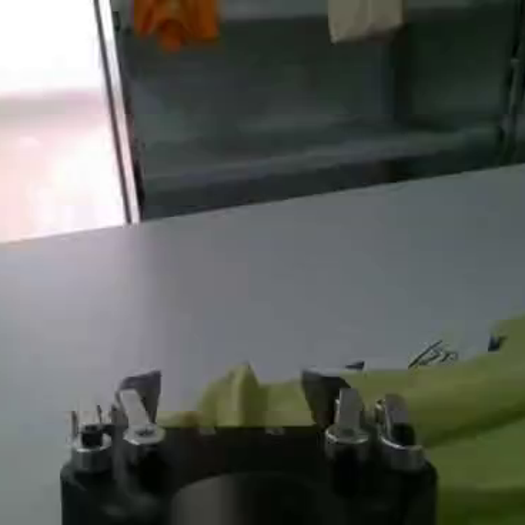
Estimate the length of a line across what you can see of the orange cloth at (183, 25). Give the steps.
Real span ≈ 17.9 cm
Endpoints: (134, 25), (217, 25)
Span in the image = 217 - 134 = 83 px
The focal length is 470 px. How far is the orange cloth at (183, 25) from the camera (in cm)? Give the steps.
Depth = focal length × real span / span in the image = 470 × 17.9 / 83 = 101.4 cm
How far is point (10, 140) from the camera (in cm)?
157.6
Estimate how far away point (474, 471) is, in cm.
21.3
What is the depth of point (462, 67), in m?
1.55
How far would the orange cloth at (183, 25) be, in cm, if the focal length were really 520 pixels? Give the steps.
Depth = focal length × real span / span in the image = 520 × 17.9 / 83 = 112.1 cm
